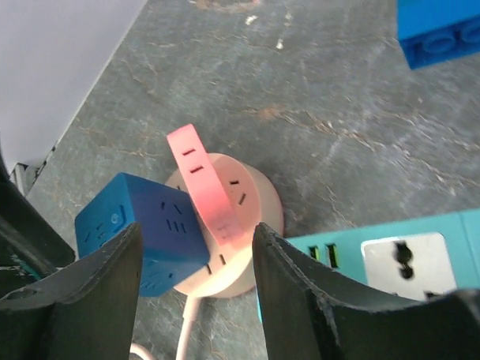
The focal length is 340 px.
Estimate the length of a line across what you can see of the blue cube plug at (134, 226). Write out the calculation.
Physical size ≈ 8.4 cm
Endpoints: (92, 200), (201, 268)
Apparent size = √((201 − 92)² + (268 − 200)²) = 128 px
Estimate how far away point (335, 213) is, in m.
0.207
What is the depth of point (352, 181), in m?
0.205
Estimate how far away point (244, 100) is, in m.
0.277
